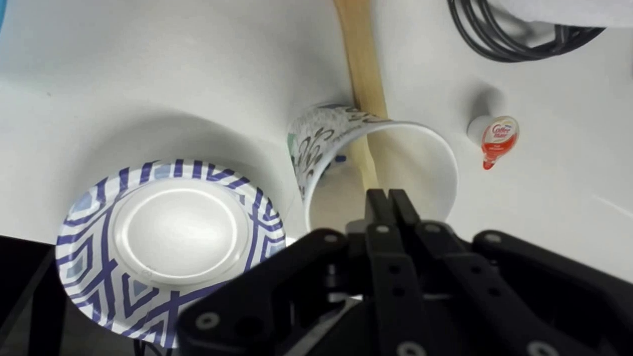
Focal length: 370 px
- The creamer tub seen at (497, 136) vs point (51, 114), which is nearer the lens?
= point (51, 114)
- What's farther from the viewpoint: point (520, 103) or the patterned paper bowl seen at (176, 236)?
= point (520, 103)
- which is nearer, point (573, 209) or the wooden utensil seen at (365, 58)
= wooden utensil seen at (365, 58)
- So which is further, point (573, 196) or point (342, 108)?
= point (573, 196)
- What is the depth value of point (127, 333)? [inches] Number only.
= 10.2
